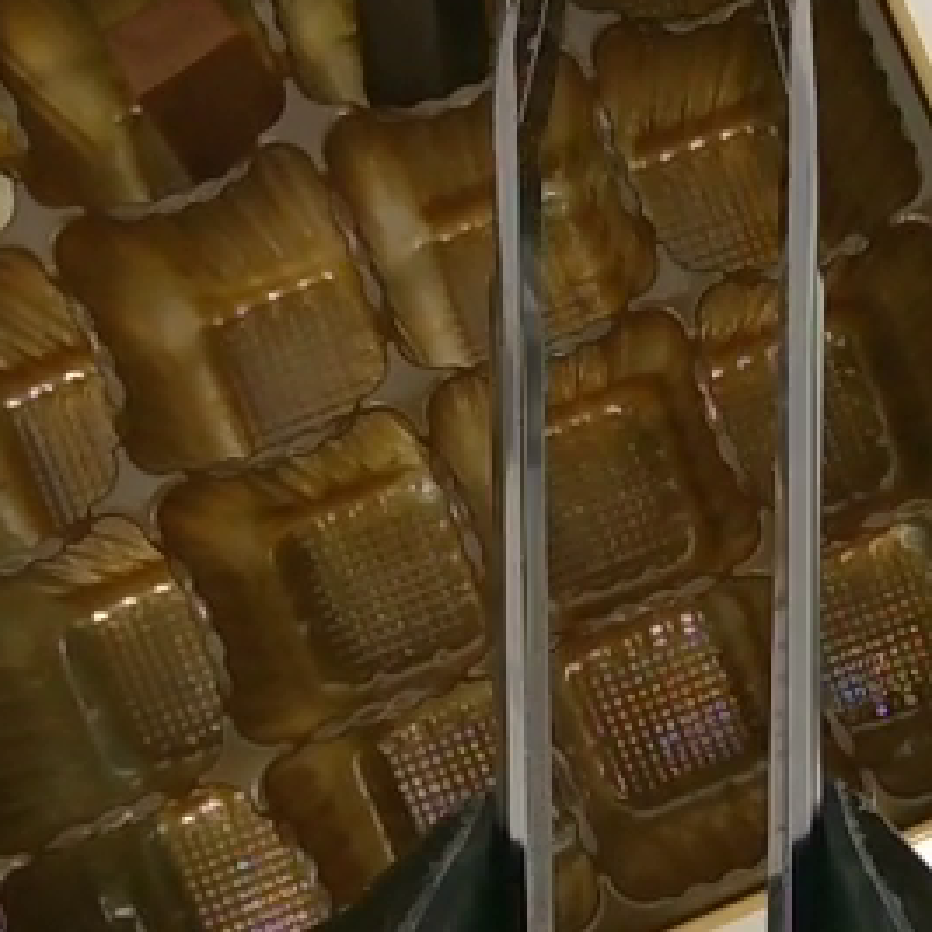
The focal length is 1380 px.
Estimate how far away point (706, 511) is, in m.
0.246
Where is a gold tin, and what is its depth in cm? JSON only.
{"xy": [137, 493], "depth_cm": 20.0}
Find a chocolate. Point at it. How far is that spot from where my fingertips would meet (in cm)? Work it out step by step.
Where the fingertips would meet: at (656, 830), depth ≈ 14.9 cm
Chocolate: at (207, 92), depth ≈ 21.1 cm
Forward = object depth − fingertip depth = 21.1 − 14.9 = 6.2 cm
Right of the fingertips ≈ -7.0 cm
Down from the fingertips ≈ -10.6 cm
Straight-line distance = √(forward² + right² + down²) = √(6.2² + (-7.0)² + (-10.6)²) = 14.1 cm
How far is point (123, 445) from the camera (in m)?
0.202
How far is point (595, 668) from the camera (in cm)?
24.7
